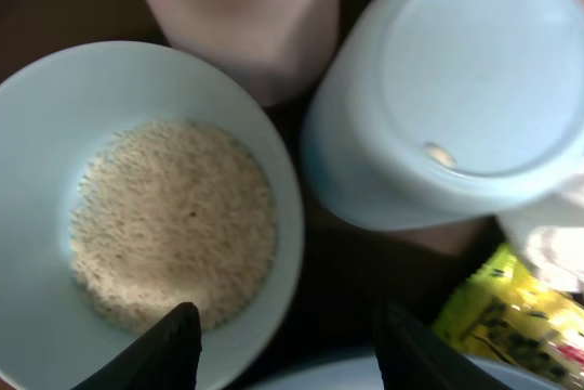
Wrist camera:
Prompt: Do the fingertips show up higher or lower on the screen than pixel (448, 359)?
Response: In the camera image, the fingertips appear higher than pixel (448, 359).

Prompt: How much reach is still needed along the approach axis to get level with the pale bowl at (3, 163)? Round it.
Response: The pale bowl at (3, 163): 4 cm.

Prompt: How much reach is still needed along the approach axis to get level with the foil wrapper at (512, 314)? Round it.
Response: The foil wrapper at (512, 314): 4 cm.

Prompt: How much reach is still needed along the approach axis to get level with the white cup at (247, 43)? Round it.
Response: The white cup at (247, 43): 5 cm.

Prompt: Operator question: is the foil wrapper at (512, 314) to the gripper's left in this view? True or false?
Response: false

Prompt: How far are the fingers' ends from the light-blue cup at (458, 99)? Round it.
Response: It's 7 cm.

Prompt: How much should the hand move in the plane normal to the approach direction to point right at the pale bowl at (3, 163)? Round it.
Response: It's 9 cm to the left and 3 cm up in the gripper's frame.

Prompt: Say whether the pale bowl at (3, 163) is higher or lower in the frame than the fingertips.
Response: The pale bowl at (3, 163) is higher in the frame.

